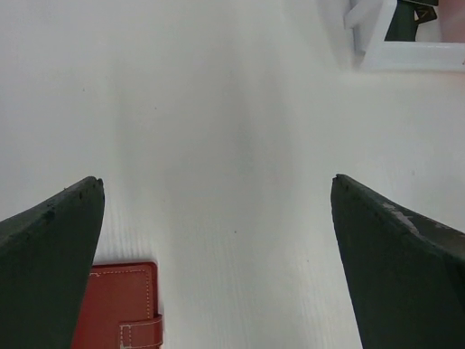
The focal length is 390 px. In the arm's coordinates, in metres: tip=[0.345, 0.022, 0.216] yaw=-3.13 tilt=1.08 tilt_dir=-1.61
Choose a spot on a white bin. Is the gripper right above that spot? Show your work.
White bin: at (455, 39)
Spot straight below the gripper: (194, 198)
Gap right in the image: about 0.261 m
Gap up in the image: about 0.156 m
Image right, in the arm's axes = (cos(yaw), sin(yaw)) = (cos(-3.13), sin(-3.13)) = (-1.000, -0.012)
Image up, in the arm's axes = (-sin(yaw), cos(yaw)) = (0.012, -1.000)
Move = gap right * image right + gap up * image up = 0.261 * (-1.000, -0.012) + 0.156 * (0.012, -1.000) = (-0.259, -0.159) m
Goal = tip + move = (0.345, 0.022) + (-0.259, -0.159) = (0.086, -0.137) m
Distance to move = sqrt((-0.259)^2 + (-0.159)^2) = 0.304 m
Lined up (within 0.02 m)? 0.304 >= 0.02, so no
